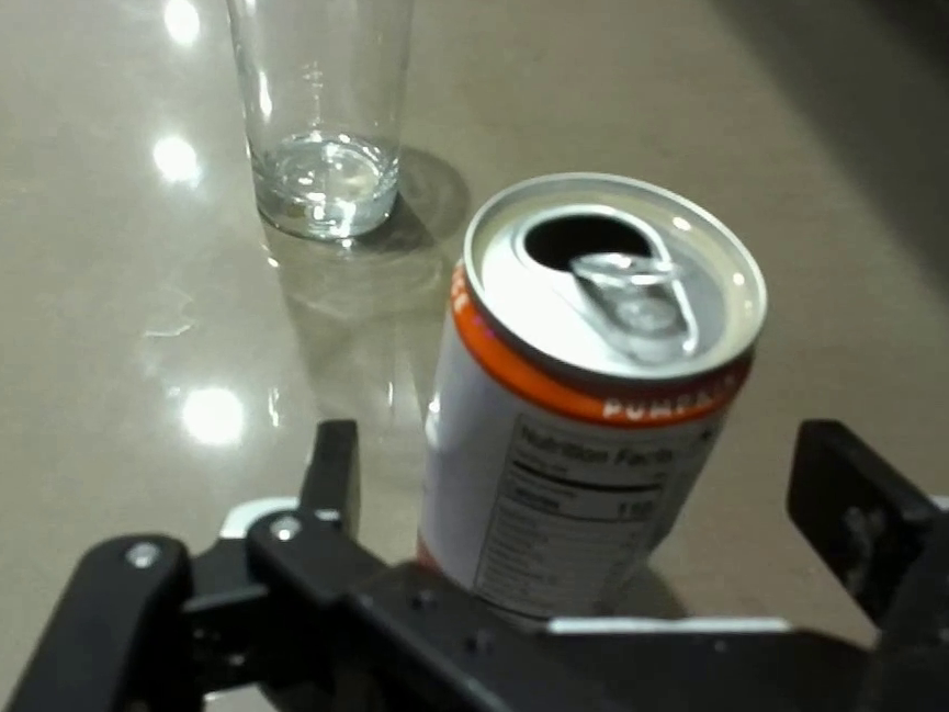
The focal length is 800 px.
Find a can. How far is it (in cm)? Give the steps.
Location: (585, 406)
Endpoints: (440, 352), (715, 443)
Span in the image = √((715 - 440)² + (443 - 352)²) = 290 px
Actual span ≈ 5.5 cm
Distance from the camera = focal length · actual span / span in the image = 800 · 5.5 / 290 = 15.2 cm
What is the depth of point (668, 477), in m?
0.15
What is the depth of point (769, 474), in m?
0.28
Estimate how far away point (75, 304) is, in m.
0.31
